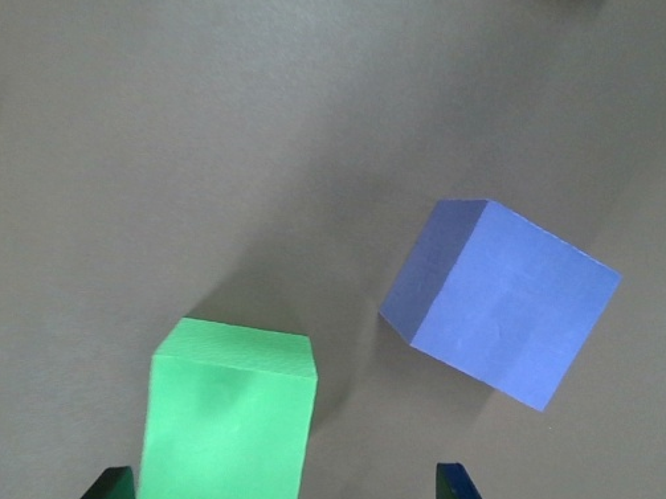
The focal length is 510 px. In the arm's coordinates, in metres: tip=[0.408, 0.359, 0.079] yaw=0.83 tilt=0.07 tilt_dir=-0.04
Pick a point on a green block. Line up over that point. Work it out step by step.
Green block: pixel (227, 420)
Where the gripper would land: (286, 447)
Error right in the image ~ -0.021 m
Error up in the image ~ 0.011 m
Image right, in the arm's axes = (cos(yaw), sin(yaw)) = (cos(0.83), sin(0.83)) = (0.675, 0.738)
Image up, in the arm's axes = (-sin(yaw), cos(yaw)) = (-0.738, 0.675)
Move = error right * image right + error up * image up = -0.021 * (0.675, 0.738) + 0.011 * (-0.738, 0.675) = (-0.022, -0.008) m
Goal = tip + move = (0.408, 0.359) + (-0.022, -0.008) = (0.386, 0.351) m
Distance to move = sqrt((-0.022)**2 + (-0.008)**2) = 0.023 m
Lined up before moving (within 0.02 m)? 0.023 >= 0.02, so no
